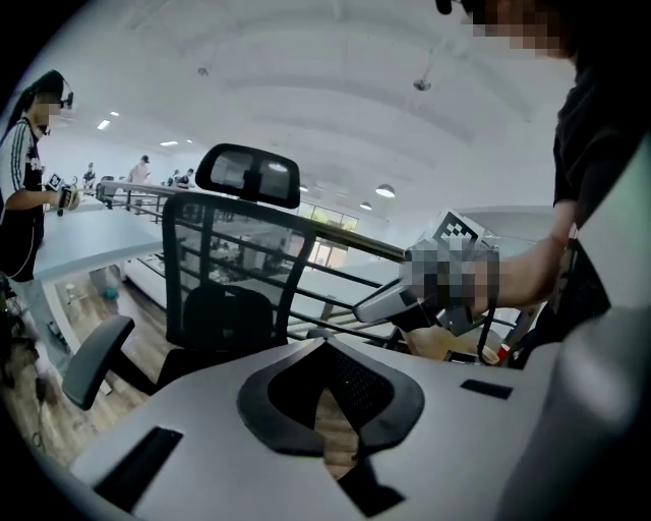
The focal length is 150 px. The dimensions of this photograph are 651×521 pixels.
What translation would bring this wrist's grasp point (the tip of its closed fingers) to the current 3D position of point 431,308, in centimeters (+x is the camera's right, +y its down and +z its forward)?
(14.1, 0.9, 7.1)

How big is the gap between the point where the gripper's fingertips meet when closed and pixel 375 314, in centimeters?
10.3

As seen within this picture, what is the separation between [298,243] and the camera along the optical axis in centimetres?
57.8

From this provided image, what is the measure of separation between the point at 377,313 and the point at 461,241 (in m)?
0.14

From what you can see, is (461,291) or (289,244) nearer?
(461,291)

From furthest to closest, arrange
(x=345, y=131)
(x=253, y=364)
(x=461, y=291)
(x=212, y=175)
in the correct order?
(x=345, y=131) → (x=212, y=175) → (x=461, y=291) → (x=253, y=364)

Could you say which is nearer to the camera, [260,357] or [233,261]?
[260,357]

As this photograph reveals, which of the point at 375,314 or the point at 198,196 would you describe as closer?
the point at 375,314

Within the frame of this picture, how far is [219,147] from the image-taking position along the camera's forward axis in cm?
38.2

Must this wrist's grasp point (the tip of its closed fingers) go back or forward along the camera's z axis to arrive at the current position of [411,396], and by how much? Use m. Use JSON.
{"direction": "back", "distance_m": 0.066}

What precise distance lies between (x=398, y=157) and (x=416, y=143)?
2.139 ft

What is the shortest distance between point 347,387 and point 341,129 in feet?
15.44

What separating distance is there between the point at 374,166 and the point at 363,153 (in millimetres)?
540

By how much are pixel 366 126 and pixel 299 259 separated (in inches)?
161.93

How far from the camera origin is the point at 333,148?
153.17 inches

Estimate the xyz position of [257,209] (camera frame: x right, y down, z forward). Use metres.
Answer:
(-0.242, -0.201, 0.522)

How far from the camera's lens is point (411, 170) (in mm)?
3540

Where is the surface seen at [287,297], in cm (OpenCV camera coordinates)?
(-14.1, 13.3, 57.9)

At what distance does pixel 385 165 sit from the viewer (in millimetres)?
3810

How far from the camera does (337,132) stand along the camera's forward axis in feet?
10.89

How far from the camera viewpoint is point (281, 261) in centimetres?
56.3

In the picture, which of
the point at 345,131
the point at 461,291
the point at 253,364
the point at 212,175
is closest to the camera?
the point at 253,364

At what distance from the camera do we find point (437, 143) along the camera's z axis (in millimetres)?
2438

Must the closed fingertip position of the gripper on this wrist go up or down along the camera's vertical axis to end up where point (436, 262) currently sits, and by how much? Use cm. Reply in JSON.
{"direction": "up", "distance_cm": 5.5}

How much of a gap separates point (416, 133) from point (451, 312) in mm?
4193

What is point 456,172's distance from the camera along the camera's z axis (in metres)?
2.37

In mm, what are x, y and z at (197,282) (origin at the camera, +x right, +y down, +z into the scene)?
(-431, 65, 437)
